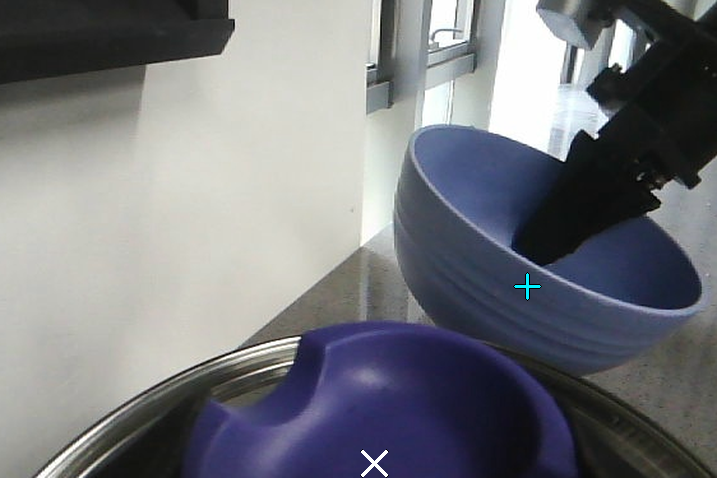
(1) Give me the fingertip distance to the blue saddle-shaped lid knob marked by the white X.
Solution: 1.8 cm
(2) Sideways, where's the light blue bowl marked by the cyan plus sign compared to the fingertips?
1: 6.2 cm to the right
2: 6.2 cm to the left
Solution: 1: 6.2 cm to the right
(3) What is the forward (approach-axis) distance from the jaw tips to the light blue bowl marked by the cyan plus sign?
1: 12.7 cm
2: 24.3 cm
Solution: 1: 12.7 cm
